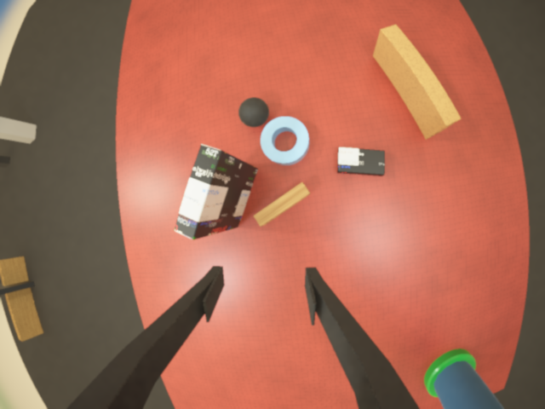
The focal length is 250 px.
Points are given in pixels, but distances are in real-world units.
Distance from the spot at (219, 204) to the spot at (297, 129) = 0.134 m
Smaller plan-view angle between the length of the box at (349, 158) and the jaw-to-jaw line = 4°
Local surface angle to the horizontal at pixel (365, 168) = 2°
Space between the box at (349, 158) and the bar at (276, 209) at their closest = 0.043 m
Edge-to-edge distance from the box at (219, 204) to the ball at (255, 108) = 0.047 m
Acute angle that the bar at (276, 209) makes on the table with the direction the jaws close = 34°
